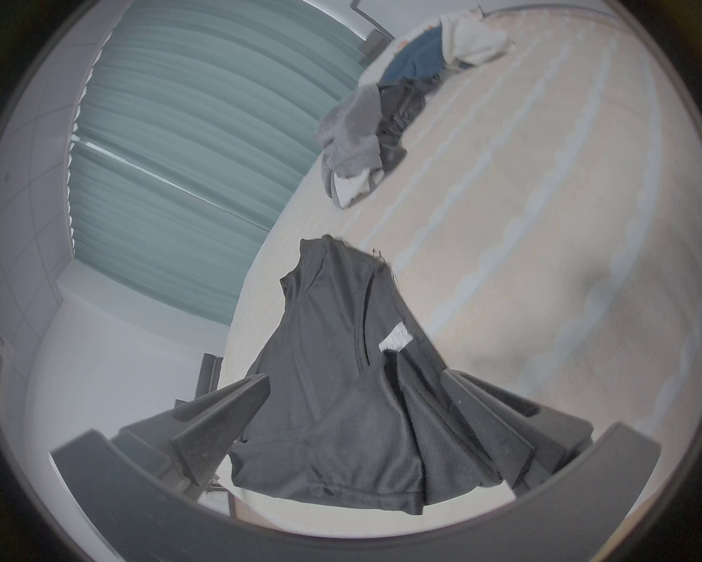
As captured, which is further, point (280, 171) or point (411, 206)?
point (280, 171)

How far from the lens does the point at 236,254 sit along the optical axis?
5.542 ft

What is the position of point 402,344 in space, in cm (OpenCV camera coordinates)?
(4.5, 5.5, 15.7)

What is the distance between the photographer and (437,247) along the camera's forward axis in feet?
0.56

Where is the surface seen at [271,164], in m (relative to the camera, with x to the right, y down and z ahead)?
(-0.608, -0.892, 1.255)

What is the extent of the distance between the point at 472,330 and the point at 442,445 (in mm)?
81

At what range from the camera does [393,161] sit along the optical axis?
0.27 metres

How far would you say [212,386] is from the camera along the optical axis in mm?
1726

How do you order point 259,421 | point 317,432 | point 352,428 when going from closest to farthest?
point 352,428, point 317,432, point 259,421

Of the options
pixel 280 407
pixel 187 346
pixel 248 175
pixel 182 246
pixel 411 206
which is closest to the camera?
pixel 411 206

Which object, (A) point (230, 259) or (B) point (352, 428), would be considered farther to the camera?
(A) point (230, 259)

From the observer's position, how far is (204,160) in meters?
1.08

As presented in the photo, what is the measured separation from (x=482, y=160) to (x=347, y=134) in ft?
0.67

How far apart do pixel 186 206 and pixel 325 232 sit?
5.573 feet

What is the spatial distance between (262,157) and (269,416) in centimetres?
158.2

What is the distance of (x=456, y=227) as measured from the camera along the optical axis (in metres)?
0.16

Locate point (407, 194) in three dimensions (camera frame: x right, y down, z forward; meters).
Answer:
(0.076, -0.115, 0.234)

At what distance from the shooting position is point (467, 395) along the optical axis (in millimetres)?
64

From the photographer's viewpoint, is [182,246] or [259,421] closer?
[259,421]

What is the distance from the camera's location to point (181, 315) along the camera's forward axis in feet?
6.37

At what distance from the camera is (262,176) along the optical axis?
4.247ft

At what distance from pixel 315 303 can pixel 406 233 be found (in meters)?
0.18

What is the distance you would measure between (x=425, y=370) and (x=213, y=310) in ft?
8.91
